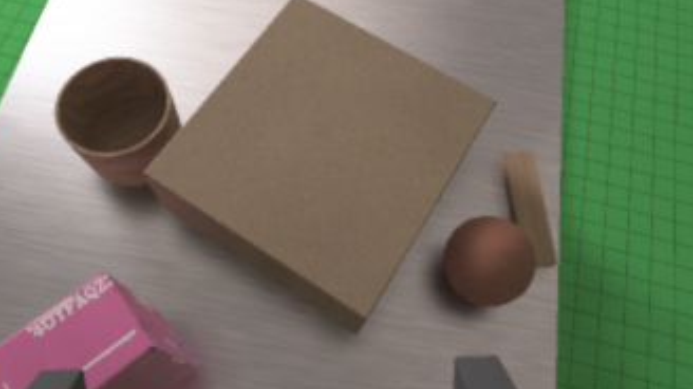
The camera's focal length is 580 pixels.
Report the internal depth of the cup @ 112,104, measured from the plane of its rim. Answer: around 4 cm
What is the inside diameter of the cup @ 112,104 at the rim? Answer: around 5 cm
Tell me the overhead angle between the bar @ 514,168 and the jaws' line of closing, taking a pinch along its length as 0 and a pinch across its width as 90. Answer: around 89 degrees
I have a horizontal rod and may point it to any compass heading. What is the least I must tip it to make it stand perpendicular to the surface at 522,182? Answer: around 89 degrees
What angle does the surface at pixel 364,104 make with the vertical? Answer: around 90 degrees
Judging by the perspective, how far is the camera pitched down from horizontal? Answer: around 69 degrees
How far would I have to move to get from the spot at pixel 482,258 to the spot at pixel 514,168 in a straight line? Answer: around 7 cm
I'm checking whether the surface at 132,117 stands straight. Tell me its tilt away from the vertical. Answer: around 90 degrees
